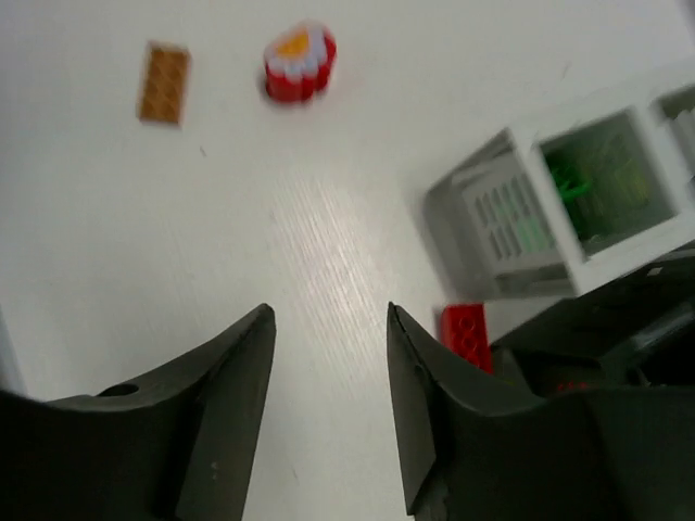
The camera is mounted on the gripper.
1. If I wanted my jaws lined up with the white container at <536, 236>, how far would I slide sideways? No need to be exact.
right: 5 in
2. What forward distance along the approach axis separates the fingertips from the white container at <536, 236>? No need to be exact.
about 4 in
